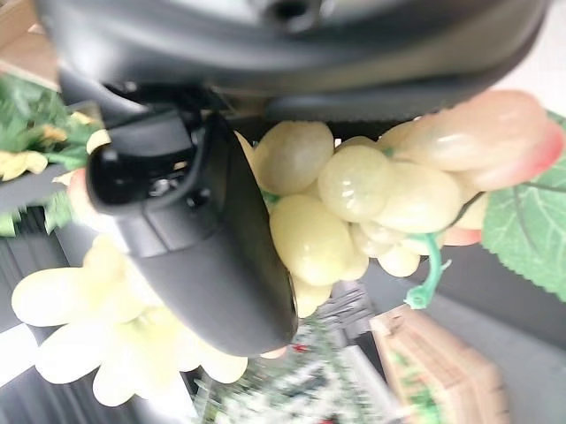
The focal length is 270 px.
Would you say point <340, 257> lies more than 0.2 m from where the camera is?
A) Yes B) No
B
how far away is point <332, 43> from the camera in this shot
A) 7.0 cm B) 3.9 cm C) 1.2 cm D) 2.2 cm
B
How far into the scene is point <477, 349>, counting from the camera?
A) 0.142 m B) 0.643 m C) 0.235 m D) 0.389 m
B
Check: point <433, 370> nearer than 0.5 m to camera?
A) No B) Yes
A
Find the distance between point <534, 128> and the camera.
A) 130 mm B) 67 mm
B
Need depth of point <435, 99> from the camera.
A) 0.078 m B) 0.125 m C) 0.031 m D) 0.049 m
D
